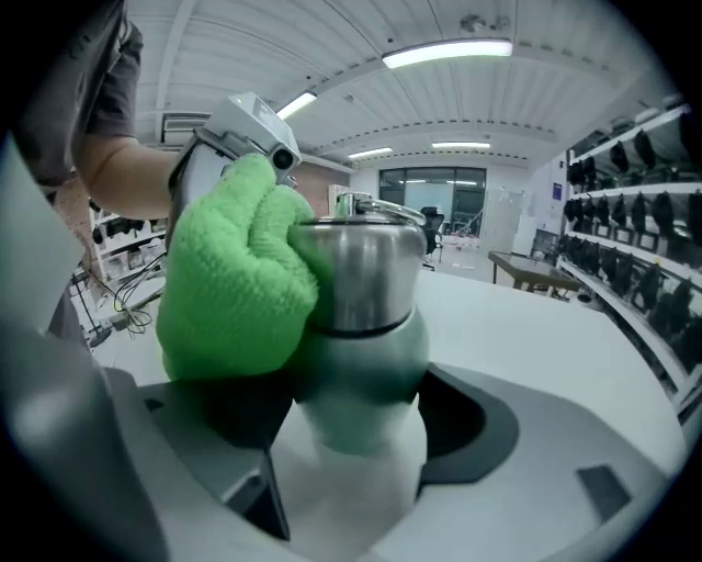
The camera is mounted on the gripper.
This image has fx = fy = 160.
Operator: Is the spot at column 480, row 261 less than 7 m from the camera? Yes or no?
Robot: yes
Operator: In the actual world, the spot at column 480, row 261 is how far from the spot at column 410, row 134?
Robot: 3.25 m
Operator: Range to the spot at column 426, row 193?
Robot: 4.69 m
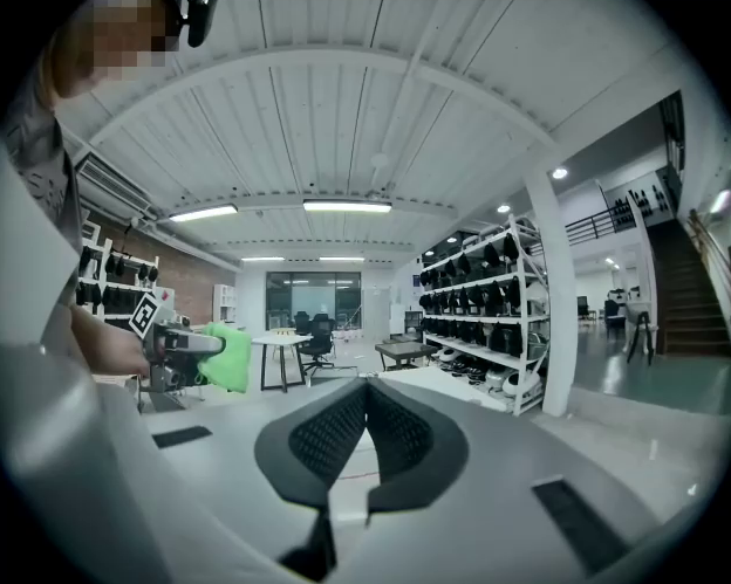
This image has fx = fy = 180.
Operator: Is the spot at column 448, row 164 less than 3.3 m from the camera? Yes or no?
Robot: yes
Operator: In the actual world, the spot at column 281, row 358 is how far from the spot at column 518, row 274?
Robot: 2.91 m
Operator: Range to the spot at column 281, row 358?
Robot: 2.22 m
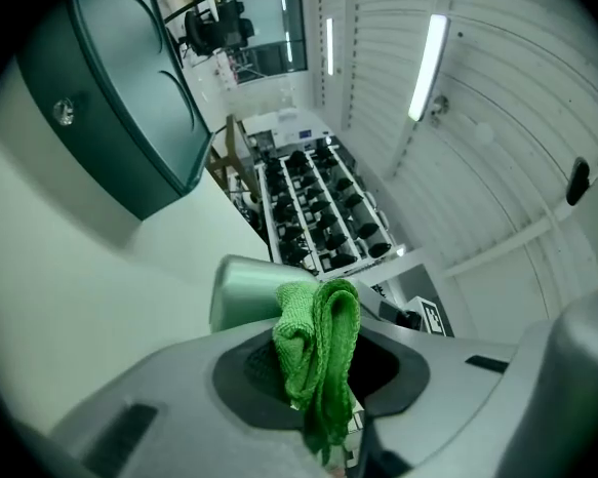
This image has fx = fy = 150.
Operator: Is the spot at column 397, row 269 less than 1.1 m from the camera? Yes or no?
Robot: no
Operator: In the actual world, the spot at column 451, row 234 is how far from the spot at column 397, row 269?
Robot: 0.96 m
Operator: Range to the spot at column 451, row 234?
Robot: 1.60 m
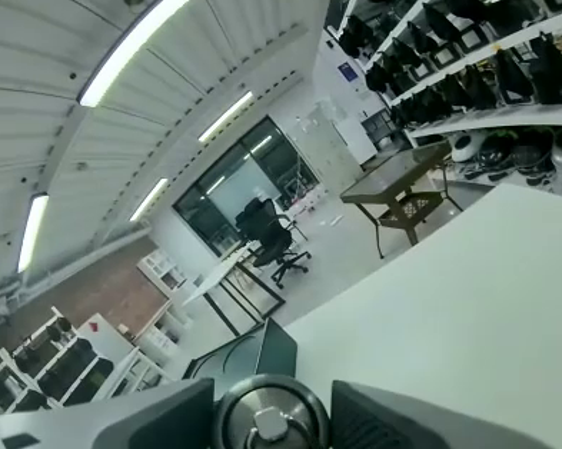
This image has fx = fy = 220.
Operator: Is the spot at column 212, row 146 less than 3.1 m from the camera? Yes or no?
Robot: no
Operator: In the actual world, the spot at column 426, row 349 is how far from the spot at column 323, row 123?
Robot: 5.35 m
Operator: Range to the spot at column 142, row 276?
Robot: 4.64 m
